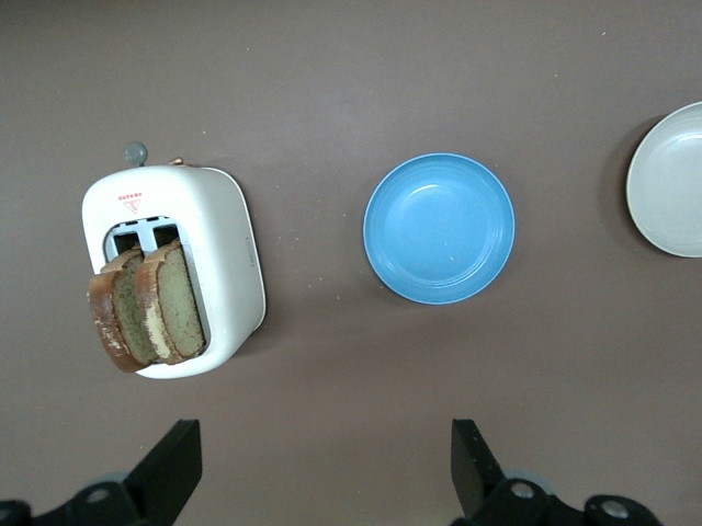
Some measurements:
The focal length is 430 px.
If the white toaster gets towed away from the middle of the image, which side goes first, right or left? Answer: Left.
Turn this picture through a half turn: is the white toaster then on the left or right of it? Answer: Right.
